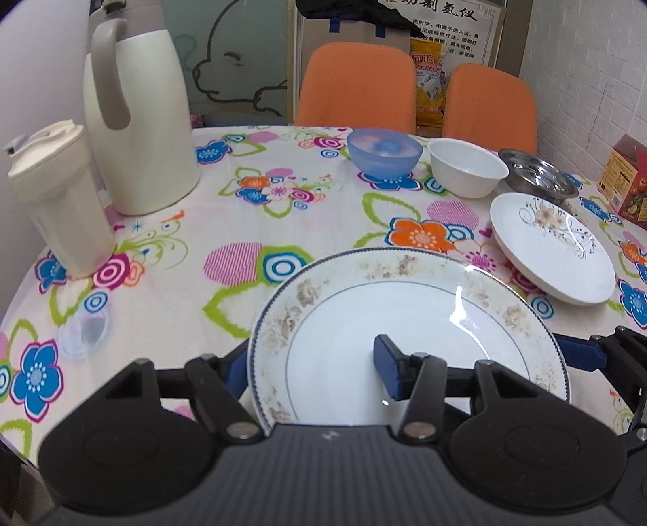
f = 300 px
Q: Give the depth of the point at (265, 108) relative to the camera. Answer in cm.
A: It's 136.9 centimetres away.
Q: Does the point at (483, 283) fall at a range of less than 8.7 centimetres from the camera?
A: No.
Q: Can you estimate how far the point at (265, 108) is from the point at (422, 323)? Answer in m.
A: Just about 1.519 metres.
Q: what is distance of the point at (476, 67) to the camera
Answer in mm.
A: Around 755 millimetres.
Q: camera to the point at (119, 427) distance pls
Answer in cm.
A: About 4.9 centimetres from the camera.
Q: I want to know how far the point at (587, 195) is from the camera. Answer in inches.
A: I'd estimate 17.5 inches.
